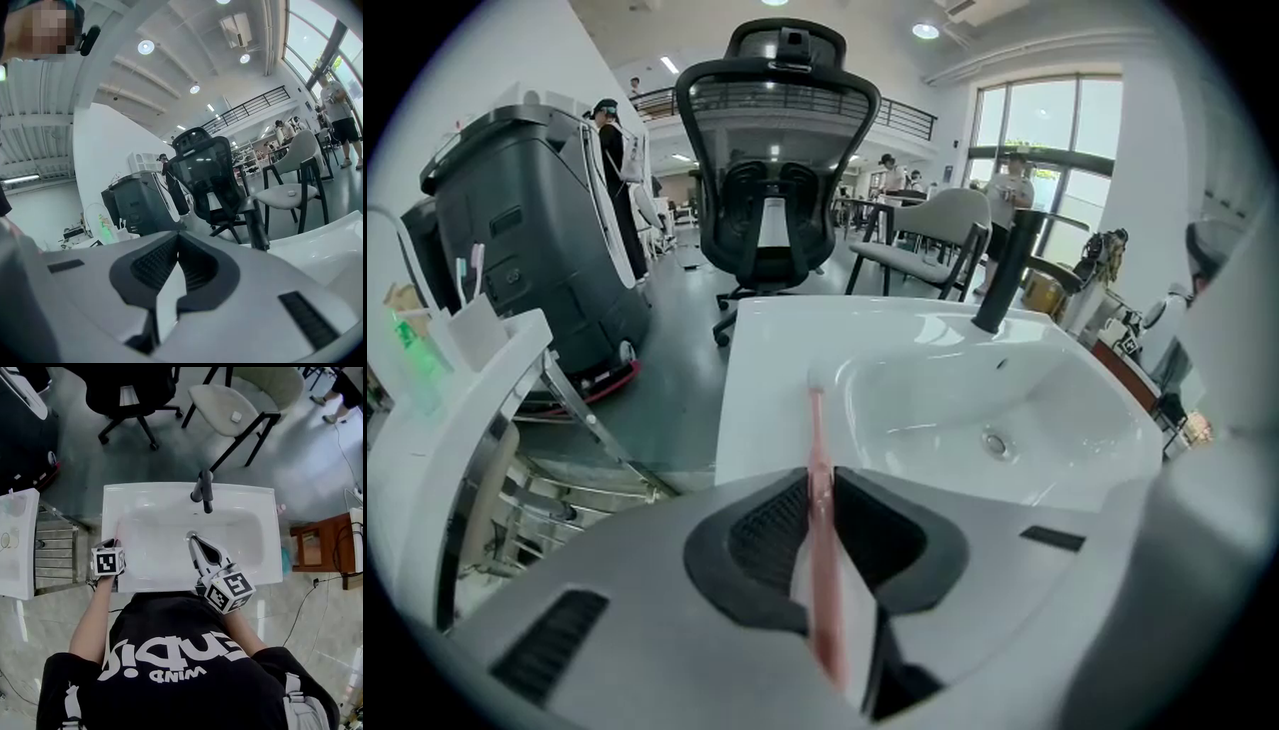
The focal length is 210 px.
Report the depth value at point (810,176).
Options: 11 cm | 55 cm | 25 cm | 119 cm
55 cm

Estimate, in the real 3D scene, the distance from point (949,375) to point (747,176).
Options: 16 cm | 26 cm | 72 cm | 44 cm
72 cm

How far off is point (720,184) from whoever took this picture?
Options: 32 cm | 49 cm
49 cm

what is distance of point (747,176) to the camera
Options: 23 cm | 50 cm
50 cm

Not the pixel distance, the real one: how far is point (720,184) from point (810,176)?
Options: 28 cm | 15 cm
28 cm

